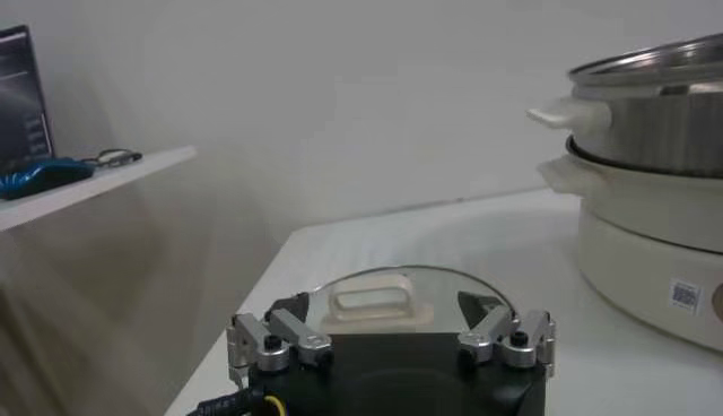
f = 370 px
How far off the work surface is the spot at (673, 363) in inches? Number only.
0.0

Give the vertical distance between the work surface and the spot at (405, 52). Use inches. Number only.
11.1

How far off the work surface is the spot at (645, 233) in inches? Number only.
3.8

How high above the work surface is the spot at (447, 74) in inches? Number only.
9.1

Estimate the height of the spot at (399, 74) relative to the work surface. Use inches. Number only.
9.7

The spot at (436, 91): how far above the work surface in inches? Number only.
8.1

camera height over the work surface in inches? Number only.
9.8

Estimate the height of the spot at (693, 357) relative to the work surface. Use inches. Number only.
0.0

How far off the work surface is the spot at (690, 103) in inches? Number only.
7.7

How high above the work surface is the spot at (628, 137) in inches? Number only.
6.7

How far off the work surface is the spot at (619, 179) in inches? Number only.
5.4

